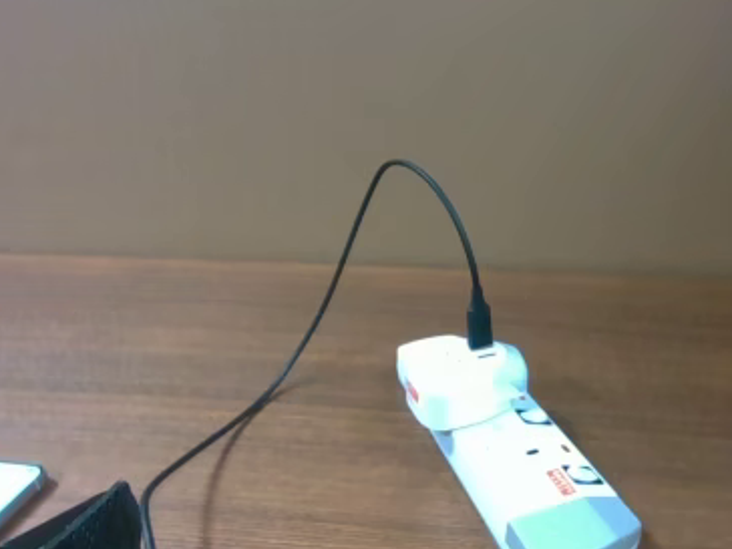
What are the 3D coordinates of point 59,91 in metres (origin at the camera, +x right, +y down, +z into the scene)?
(-0.282, -0.170, 0.651)

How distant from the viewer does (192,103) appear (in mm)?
629

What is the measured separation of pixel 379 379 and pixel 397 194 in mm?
220

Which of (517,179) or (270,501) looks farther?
(517,179)

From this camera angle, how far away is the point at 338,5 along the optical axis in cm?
56.6

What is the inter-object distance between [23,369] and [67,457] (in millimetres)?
131

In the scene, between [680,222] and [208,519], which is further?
[680,222]

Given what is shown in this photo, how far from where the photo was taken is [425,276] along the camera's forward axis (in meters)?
0.622

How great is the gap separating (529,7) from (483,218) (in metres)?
0.192

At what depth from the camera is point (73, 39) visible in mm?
626

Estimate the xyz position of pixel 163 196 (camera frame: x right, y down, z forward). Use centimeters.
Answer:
(-19.6, -7.7, 67.6)

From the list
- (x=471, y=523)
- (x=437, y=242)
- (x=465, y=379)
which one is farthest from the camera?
(x=437, y=242)

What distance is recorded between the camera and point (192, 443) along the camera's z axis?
417 mm

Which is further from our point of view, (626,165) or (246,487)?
(626,165)

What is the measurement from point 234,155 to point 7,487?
1.173 ft

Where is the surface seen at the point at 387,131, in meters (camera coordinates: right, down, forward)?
(0.021, -0.131, 0.605)

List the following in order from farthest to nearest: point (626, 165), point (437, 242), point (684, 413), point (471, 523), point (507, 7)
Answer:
point (437, 242) > point (626, 165) > point (507, 7) > point (684, 413) > point (471, 523)

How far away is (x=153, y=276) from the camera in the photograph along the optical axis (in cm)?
65.4

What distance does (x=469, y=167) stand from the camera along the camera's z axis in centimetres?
60.3

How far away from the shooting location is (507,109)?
574mm

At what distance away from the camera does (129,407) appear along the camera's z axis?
45.7 centimetres

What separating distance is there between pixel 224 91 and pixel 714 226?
473 millimetres

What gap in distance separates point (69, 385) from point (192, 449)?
0.132 metres
